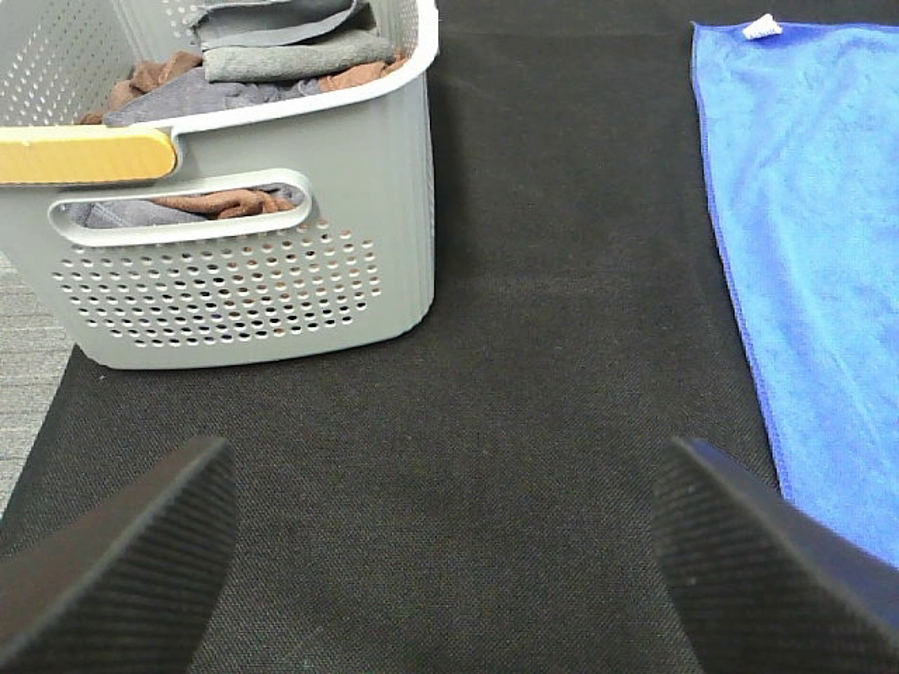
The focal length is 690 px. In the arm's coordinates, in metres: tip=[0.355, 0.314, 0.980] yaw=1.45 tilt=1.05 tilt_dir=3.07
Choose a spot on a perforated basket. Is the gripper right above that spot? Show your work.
Perforated basket: pixel (329, 274)
Going straight down, the gripper lands: below the picture
Gap right in the picture ≈ -0.074 m
Gap up in the picture ≈ 0.207 m
Picture right, in the arm's axes = (cos(yaw), sin(yaw)) = (cos(1.45), sin(1.45)) = (0.121, 0.993)
Picture up, in the arm's axes = (-sin(yaw), cos(yaw)) = (-0.993, 0.121)
Move = gap right × picture right + gap up × picture up = -0.074 × (0.121, 0.993) + 0.207 × (-0.993, 0.121) = (-0.215, -0.048) m
Target = tip + move = (0.355, 0.314) + (-0.215, -0.048) = (0.140, 0.266) m
Length of the move = √((-0.215)² + (-0.048)²) = 0.220 m
Lined up (within 0.02 m)? 0.220 ≥ 0.02, so no
